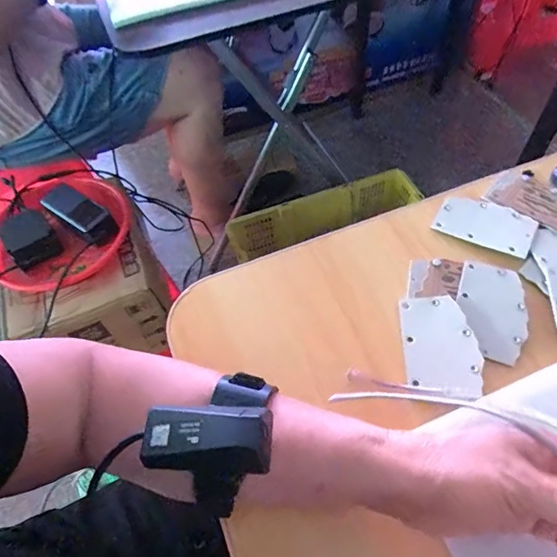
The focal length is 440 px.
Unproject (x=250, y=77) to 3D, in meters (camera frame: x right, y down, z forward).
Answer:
(-0.061, -0.446, 0.979)

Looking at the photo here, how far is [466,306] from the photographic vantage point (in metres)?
0.366

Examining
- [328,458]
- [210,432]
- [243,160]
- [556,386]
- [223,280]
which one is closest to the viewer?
[210,432]

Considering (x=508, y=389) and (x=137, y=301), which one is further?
(x=137, y=301)

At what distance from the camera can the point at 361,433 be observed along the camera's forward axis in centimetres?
25.7

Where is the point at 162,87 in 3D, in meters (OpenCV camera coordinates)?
(-0.225, -0.370, 0.855)

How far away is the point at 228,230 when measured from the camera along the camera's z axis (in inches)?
42.63

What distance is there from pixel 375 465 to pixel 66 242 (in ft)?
2.136

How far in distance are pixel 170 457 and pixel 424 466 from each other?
136 mm

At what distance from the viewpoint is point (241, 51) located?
0.859 m

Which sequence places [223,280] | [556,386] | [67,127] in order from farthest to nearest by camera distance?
1. [67,127]
2. [223,280]
3. [556,386]

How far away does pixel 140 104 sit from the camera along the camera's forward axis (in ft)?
2.929

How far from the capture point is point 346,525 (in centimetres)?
32.2

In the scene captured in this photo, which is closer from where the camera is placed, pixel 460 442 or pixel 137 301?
pixel 460 442

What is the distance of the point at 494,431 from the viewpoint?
9.51 inches

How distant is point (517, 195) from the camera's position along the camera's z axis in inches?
17.17

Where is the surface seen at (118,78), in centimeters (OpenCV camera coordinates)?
(-28.2, -35.4, 77.9)

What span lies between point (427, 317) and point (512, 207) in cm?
16.0

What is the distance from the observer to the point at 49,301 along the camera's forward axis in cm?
70.2

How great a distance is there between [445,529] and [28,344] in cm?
27.8

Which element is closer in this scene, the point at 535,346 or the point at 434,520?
the point at 434,520

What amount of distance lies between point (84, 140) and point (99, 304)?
382 mm

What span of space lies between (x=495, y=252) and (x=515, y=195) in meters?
0.078
